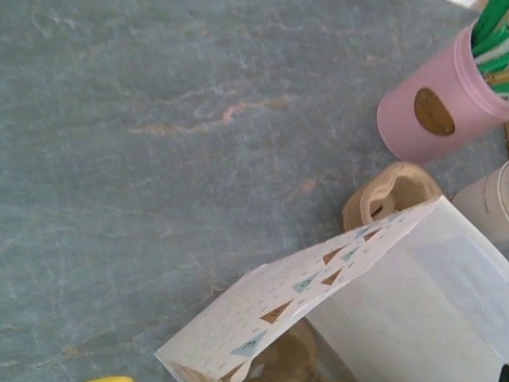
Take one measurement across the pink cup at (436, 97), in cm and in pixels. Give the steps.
Actual size: about 9.7 cm
Endpoints: (417, 69), (466, 142)
Size in the image = sqrt((466 - 417)^2 + (142 - 69)^2) = 88 px
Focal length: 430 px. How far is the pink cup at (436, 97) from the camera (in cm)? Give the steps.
Distance from the camera = focal length * actual size / size in the image = 430 * 9.7 / 88 = 47.4 cm
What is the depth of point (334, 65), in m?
0.522
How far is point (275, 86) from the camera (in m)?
0.478
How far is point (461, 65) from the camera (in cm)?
40.3
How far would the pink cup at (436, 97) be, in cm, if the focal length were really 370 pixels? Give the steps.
Distance from the camera = focal length * actual size / size in the image = 370 * 9.7 / 88 = 40.8 cm
